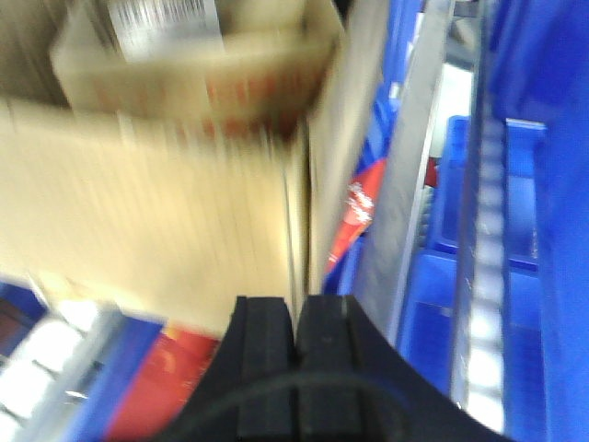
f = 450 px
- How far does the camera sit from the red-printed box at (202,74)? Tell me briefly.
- Somewhere near 268 millimetres.
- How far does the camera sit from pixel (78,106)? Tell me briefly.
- Somewhere near 280 millimetres.
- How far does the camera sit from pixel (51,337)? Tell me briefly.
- Somewhere near 359 millimetres.
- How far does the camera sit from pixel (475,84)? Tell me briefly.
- Somewhere near 500 millimetres.
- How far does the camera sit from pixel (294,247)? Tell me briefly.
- Somewhere near 221 millimetres.
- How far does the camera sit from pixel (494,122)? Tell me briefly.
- Somewhere near 468 millimetres.
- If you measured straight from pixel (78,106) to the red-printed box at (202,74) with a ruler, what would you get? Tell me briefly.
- Around 81 millimetres.
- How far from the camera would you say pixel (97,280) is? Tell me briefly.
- 300 millimetres from the camera.
